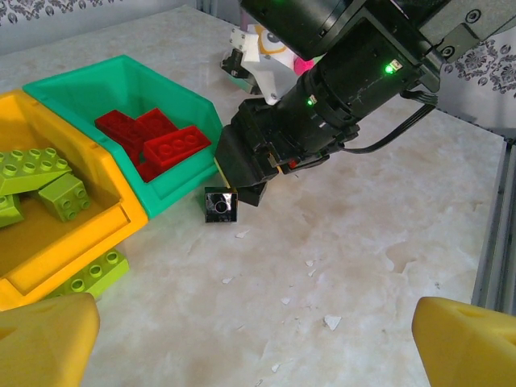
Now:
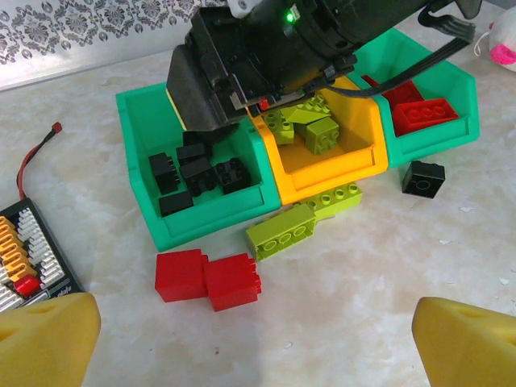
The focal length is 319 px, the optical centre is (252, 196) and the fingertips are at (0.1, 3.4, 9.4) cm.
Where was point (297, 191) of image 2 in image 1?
[27, 294]
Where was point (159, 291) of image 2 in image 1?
out of view
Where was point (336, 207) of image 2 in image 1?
[98, 287]
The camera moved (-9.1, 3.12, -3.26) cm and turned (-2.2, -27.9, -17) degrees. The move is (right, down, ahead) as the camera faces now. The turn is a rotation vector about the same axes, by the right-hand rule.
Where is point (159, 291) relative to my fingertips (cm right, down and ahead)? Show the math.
In image 1: out of view, so can't triangulate
Depth by eye ≈ 25.8 cm
Right of the camera = (x − centre x) × depth / focal length = (159 − 252) × 25.8 / 319 = -7.5 cm
Down from the camera = (y − centre y) × depth / focal length = (291 − 196) × 25.8 / 319 = 7.7 cm
From the fingertips = (right, down, depth) − fingertips = (-7.5, 7.7, 25.8) − (0.1, 3.4, 9.4) = (-7.6, 4.3, 16.4) cm
Would the fingertips close on that exact spot? no
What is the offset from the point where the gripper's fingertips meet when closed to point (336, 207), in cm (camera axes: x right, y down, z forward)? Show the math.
In image 1: (98, 287)
Lens distortion: small
With the camera's turn undone = (98, 287) rotated by (2.2, 27.9, 17) degrees = (247, 243)
Parallax in x = 247 − 336 = -89 px
Pixels from centre = 247 − 252 = -5 px
Depth = (focal length × move right − pixels from centre × move ahead) / parallax = (319 × (-9.1) − (-5) × (-3.26)) / (-89) = (-2902.9 − 16.3) / (-89) = -2919.2 / (-89) = 32.8 cm
Right of the camera = (x − centre x) × depth / focal length = (336 − 252) × 32.8 / 319 = 8.6 cm
Down from the camera = (y − centre y) × depth / focal length = (207 − 196) × 32.8 / 319 = 1.1 cm
From the fingertips = (right, down, depth) − fingertips = (8.6, 1.1, 32.8) − (0.1, 3.4, 9.4) = (8.5, -2.3, 23.4) cm
Would the fingertips close on that exact spot? no
